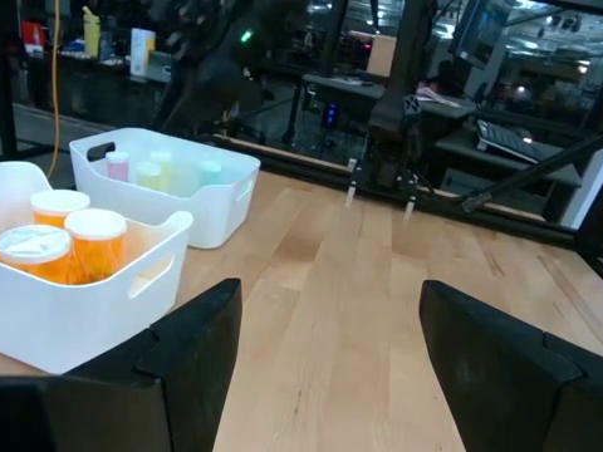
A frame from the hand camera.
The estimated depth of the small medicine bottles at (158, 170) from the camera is 22.0 inches.
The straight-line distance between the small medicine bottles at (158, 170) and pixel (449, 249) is 17.1 inches.
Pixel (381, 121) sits 26.7 inches from the camera.
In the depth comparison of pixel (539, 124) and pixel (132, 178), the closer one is pixel (132, 178).
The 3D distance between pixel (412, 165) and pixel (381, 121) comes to 4.3 inches.
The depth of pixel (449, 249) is 23.9 inches.
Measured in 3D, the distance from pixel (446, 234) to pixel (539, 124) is 98.6 inches.
